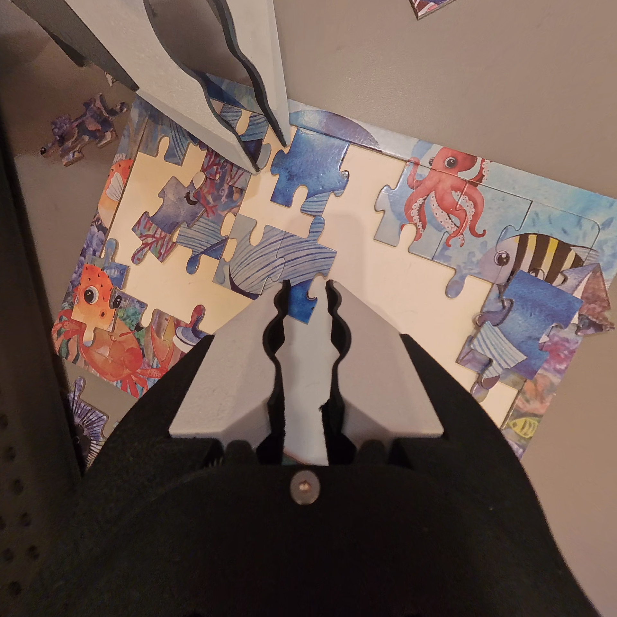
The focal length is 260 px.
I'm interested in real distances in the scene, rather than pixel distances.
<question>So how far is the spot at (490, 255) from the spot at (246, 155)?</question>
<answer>6 inches</answer>
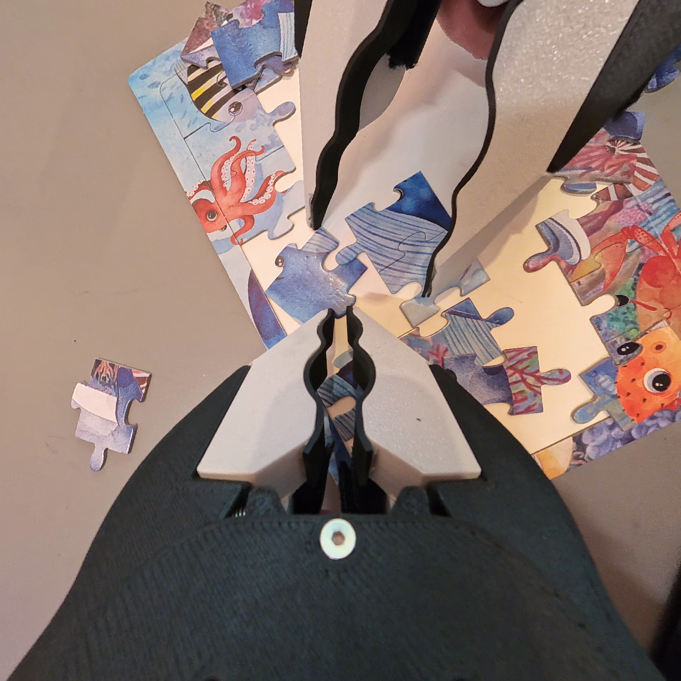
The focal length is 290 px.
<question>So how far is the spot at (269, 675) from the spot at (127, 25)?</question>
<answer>11 inches</answer>
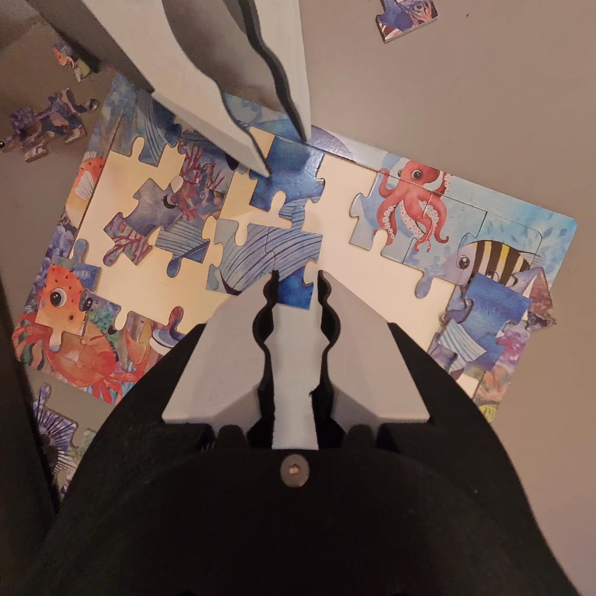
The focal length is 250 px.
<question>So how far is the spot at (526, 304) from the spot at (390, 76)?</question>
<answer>6 inches</answer>
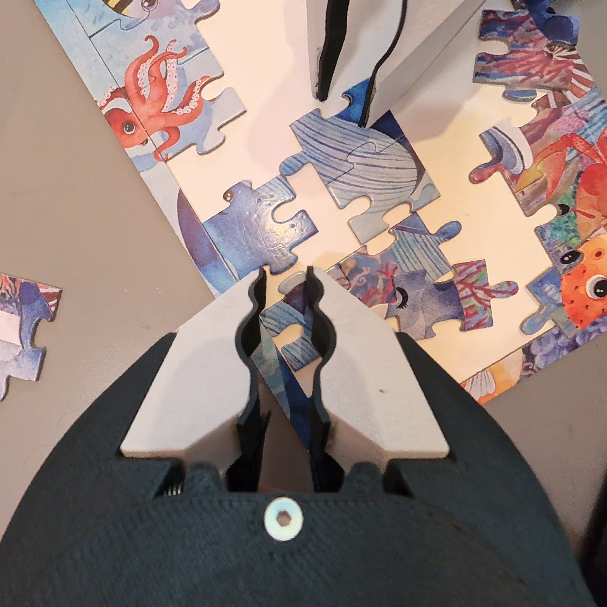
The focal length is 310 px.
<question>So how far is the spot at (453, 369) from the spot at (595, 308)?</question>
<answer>3 inches</answer>
